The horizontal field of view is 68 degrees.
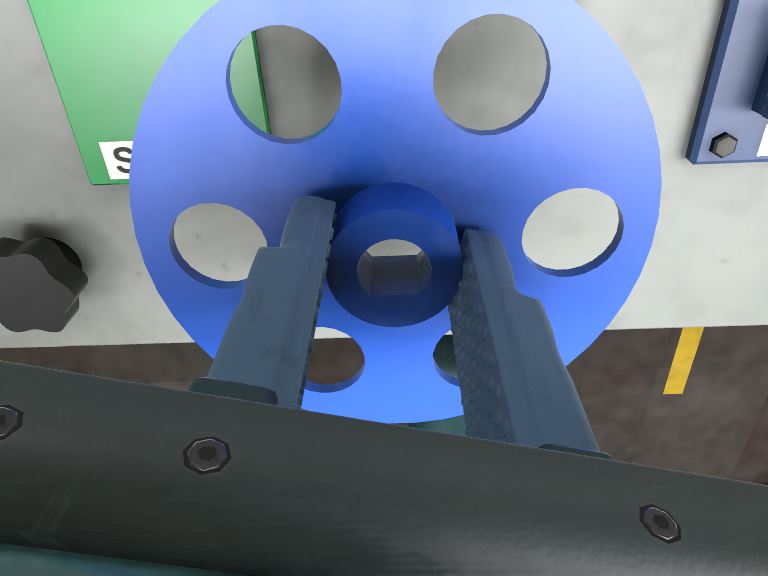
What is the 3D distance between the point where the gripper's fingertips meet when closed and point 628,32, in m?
0.135

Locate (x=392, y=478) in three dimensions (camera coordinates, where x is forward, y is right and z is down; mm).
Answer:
(61, 1, 20)

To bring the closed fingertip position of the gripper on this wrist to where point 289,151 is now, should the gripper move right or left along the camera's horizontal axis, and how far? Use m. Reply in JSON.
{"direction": "left", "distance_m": 0.026}

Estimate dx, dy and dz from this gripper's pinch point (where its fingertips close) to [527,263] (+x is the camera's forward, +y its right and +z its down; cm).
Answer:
(0.5, 3.7, 0.4)

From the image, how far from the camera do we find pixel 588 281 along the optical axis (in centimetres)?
16.0

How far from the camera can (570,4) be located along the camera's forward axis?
0.398 feet

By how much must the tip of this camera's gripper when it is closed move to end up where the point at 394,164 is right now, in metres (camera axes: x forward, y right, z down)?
(-0.011, 0.000, -0.020)

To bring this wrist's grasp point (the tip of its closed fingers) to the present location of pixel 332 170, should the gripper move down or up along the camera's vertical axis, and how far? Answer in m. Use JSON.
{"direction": "up", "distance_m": 0.018}

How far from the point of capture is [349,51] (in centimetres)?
12.7

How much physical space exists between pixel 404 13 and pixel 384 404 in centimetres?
11.7

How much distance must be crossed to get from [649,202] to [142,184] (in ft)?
0.429

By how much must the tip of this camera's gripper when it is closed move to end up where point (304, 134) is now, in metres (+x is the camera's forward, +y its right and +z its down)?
(0.080, -0.035, -0.052)

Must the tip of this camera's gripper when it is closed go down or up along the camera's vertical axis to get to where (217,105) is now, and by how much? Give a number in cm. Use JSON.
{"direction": "up", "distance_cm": 3.2}

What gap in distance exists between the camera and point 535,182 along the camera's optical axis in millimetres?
144

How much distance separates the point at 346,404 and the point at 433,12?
4.72 inches

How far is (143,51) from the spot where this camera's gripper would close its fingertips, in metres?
0.134

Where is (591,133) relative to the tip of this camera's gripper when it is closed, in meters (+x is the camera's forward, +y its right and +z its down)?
(-0.016, 0.048, -0.026)

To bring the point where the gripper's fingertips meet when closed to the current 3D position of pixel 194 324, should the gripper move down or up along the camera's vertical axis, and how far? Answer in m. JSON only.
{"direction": "down", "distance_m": 0.022}

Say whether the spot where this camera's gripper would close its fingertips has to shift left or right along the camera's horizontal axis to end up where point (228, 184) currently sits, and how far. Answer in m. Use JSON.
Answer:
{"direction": "left", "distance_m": 0.042}

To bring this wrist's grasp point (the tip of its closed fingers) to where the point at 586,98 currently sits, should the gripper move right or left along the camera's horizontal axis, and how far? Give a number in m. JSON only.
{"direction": "right", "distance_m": 0.045}
